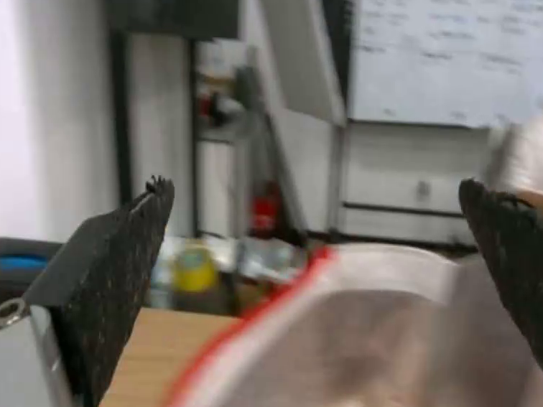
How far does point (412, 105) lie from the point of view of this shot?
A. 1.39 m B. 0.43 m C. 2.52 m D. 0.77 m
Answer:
C. 2.52 m
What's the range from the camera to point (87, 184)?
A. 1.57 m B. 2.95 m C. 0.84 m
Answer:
C. 0.84 m
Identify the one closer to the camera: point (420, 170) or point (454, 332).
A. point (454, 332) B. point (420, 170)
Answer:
A. point (454, 332)
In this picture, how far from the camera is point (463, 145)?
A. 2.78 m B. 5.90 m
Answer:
A. 2.78 m
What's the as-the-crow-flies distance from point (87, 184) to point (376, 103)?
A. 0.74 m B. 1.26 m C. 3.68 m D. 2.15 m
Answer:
D. 2.15 m
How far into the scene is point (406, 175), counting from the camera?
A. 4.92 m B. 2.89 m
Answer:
B. 2.89 m
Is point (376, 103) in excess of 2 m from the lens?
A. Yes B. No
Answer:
A. Yes
